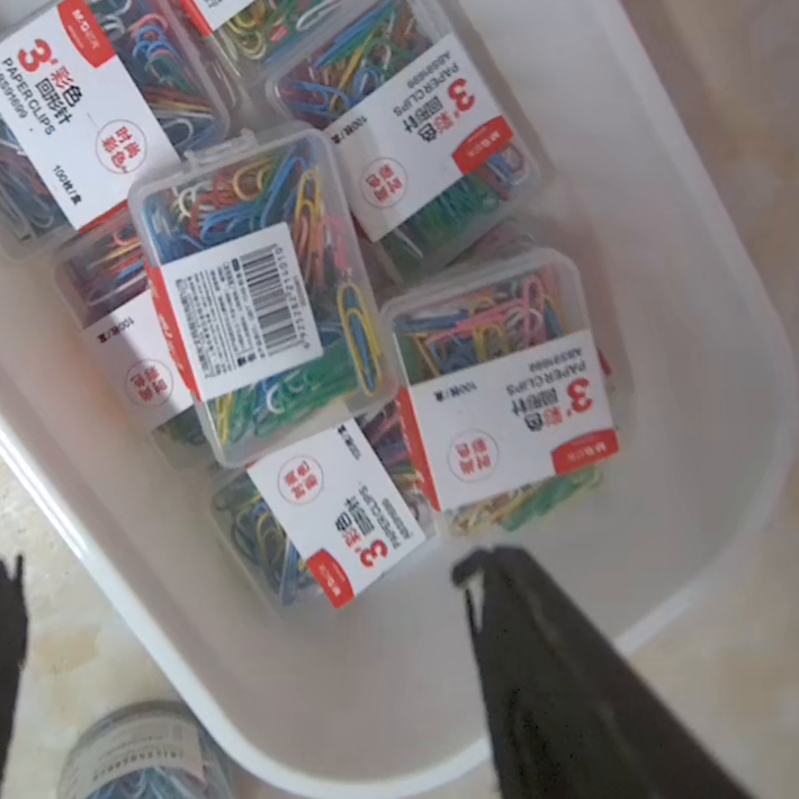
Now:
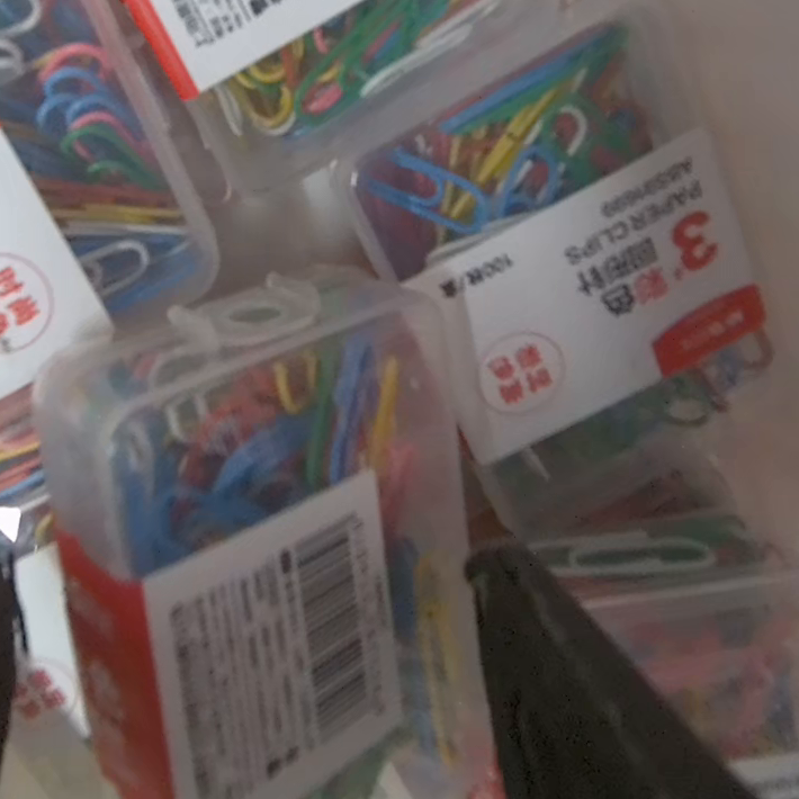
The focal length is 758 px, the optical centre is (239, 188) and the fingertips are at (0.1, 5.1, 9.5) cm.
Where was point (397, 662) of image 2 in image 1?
[316, 324]
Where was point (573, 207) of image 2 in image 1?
[392, 85]
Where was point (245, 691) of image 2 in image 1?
[220, 322]
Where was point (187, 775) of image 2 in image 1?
[194, 357]
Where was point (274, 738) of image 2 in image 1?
[239, 347]
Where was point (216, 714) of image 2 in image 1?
[205, 330]
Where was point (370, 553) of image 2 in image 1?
[289, 265]
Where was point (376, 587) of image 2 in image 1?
[295, 283]
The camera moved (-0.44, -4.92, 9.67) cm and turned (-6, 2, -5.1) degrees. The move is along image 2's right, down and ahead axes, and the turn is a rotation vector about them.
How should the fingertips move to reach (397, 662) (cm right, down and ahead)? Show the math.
Match in image 1: (316, 324)
Lens distortion: small
With the camera's turn undone = (316, 324) rotated by (6, -2, 5.1) degrees = (280, 248)
Parallax in y = 248 − 662 = -414 px
Pixels from centre = 248 − 188 = 60 px
Depth = (focal length × move down − pixels from centre × move ahead) ÷ parallax = (758 × (-4.92) − 60 × 9.67) ÷ (-414) = (-3729.36 − 580.2) ÷ (-414) = -4309.56 ÷ (-414) = 10.4 cm
Right of the camera ≈ 2.2 cm
Down from the camera ≈ 6.1 cm
From the fingertips = (right, down, depth) − fingertips = (2.2, 6.1, 10.4) − (0.1, 5.1, 9.5) = (2.1, 1.0, 0.9) cm
Between the fingers? maybe
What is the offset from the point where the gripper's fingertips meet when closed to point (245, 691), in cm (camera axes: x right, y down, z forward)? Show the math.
Match in image 1: (220, 322)
Lens distortion: small
With the camera's turn undone = (220, 322) rotated by (6, -2, 5.1) degrees = (186, 238)
Parallax in y = 238 − 691 = -453 px
Pixels from centre = 238 − 188 = 50 px
Depth = (focal length × move down − pixels from centre × move ahead) ÷ parallax = (758 × (-4.92) − 50 × 9.67) ÷ (-453) = (-3729.36 − 483.5) ÷ (-453) = -4212.86 ÷ (-453) = 9.3 cm
Right of the camera ≈ 0.1 cm
Down from the camera ≈ 5.8 cm
From the fingertips = (right, down, depth) − fingertips = (0.1, 5.8, 9.3) − (0.1, 5.1, 9.5) = (0.0, 0.7, -0.2) cm
Between the fingers? yes
